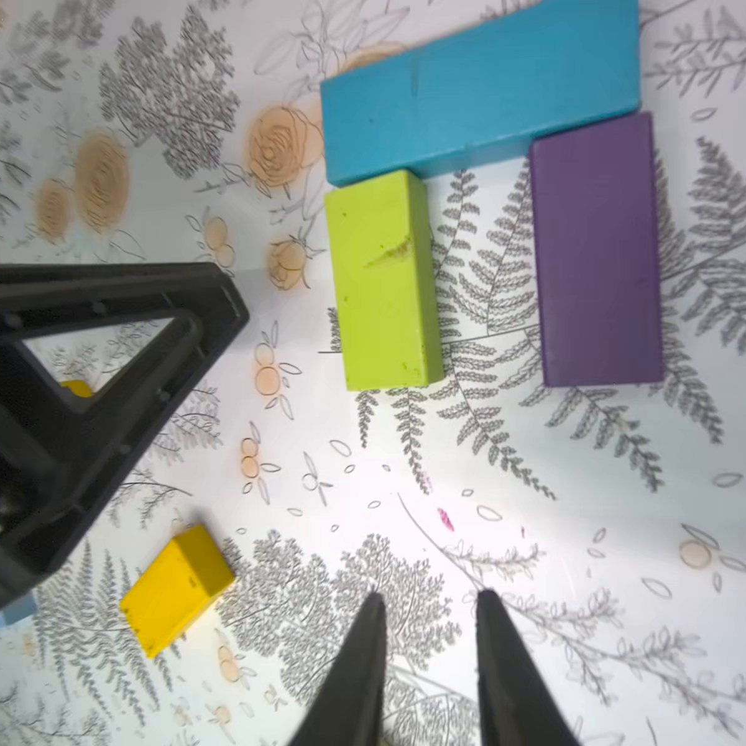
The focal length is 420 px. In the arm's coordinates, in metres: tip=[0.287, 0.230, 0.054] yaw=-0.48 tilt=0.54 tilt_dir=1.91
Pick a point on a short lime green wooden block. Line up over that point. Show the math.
Short lime green wooden block: at (380, 234)
Spot straight below the gripper: (482, 530)
Error right in the picture ≈ -0.028 m
Error up in the picture ≈ 0.086 m
Picture right, in the arm's axes = (cos(yaw), sin(yaw)) = (cos(-0.48), sin(-0.48)) = (0.887, -0.462)
Picture up, in the arm's axes = (-sin(yaw), cos(yaw)) = (0.462, 0.887)
Move = error right × picture right + error up × picture up = -0.028 × (0.887, -0.462) + 0.086 × (0.462, 0.887) = (0.015, 0.089) m
Goal = tip + move = (0.287, 0.230) + (0.015, 0.089) = (0.302, 0.319) m
Length of the move = √(0.015² + 0.089²) = 0.090 m
Lined up to begin with (within 0.02 m)? 0.090 ≥ 0.02, so no
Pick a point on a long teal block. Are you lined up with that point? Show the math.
Long teal block: at (454, 104)
Spot straight below the gripper: (482, 530)
Error right in the picture ≈ -0.006 m
Error up in the picture ≈ 0.115 m
Picture right, in the arm's axes = (cos(yaw), sin(yaw)) = (cos(-0.48), sin(-0.48)) = (0.887, -0.462)
Picture up, in the arm's axes = (-sin(yaw), cos(yaw)) = (0.462, 0.887)
Move = error right × picture right + error up × picture up = -0.006 × (0.887, -0.462) + 0.115 × (0.462, 0.887) = (0.048, 0.105) m
Goal = tip + move = (0.287, 0.230) + (0.048, 0.105) = (0.335, 0.335) m
Length of the move = √(0.048² + 0.105²) = 0.115 m
Lined up (within 0.02 m)? 0.115 ≥ 0.02, so no
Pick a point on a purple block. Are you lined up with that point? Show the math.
Purple block: at (591, 164)
Spot straight below the gripper: (482, 530)
Error right in the picture ≈ 0.029 m
Error up in the picture ≈ 0.096 m
Picture right, in the arm's axes = (cos(yaw), sin(yaw)) = (cos(-0.48), sin(-0.48)) = (0.887, -0.462)
Picture up, in the arm's axes = (-sin(yaw), cos(yaw)) = (0.462, 0.887)
Move = error right × picture right + error up × picture up = 0.029 × (0.887, -0.462) + 0.096 × (0.462, 0.887) = (0.070, 0.072) m
Goal = tip + move = (0.287, 0.230) + (0.070, 0.072) = (0.357, 0.302) m
Length of the move = √(0.070² + 0.072²) = 0.100 m
Lined up (within 0.02 m)? 0.100 ≥ 0.02, so no
